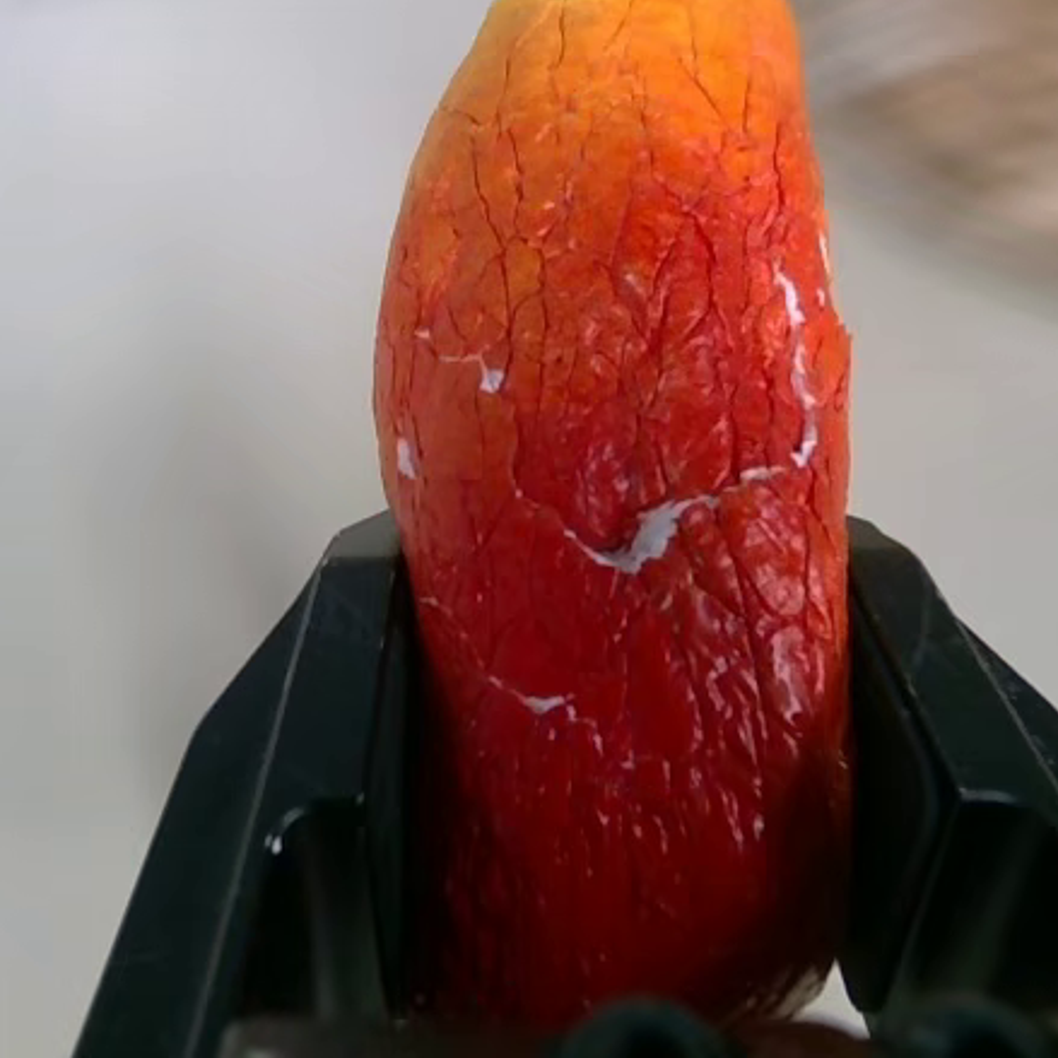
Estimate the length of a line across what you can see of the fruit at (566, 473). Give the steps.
Physical size ≈ 3.5 cm
Edges: (381, 473), (847, 473)
Size in pixels = 847 - 381 = 466 px
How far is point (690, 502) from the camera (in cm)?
6.3
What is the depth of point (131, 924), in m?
0.057
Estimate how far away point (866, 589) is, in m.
0.071
